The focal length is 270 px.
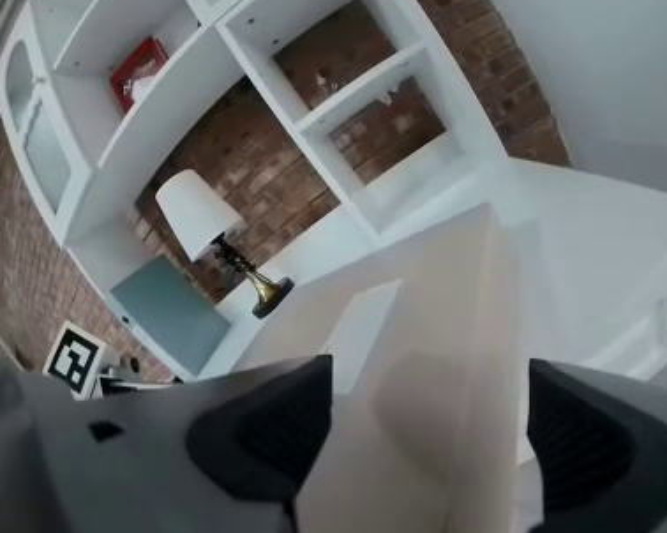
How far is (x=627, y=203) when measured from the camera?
0.135 metres

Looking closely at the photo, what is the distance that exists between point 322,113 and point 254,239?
0.553 meters

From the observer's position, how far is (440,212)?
16.33 inches

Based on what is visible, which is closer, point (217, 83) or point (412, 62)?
point (412, 62)

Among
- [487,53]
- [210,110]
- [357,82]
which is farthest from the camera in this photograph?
[210,110]

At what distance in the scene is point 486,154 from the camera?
0.406m

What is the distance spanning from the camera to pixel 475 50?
49.8 centimetres

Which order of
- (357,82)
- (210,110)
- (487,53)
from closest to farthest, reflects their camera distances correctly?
(357,82), (487,53), (210,110)

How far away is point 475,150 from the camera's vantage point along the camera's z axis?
17.70 inches

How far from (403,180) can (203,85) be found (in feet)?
1.751

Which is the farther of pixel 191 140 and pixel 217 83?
pixel 191 140

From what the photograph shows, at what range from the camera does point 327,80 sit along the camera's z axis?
0.631 meters

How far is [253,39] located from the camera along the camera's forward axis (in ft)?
1.498

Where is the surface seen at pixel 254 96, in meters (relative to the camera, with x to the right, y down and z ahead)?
(-0.248, -0.458, 0.685)

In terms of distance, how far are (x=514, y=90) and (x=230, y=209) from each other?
825 mm

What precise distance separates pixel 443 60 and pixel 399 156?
357mm

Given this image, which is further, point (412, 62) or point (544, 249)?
point (412, 62)

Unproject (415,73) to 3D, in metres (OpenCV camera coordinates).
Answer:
(0.155, -0.432, 0.481)

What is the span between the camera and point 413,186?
23.41 inches

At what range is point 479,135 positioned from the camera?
0.378 meters

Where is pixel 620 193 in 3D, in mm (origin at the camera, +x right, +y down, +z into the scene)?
(265, -64, 147)

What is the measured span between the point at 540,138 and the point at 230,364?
3.384 feet

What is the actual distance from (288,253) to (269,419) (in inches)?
29.34
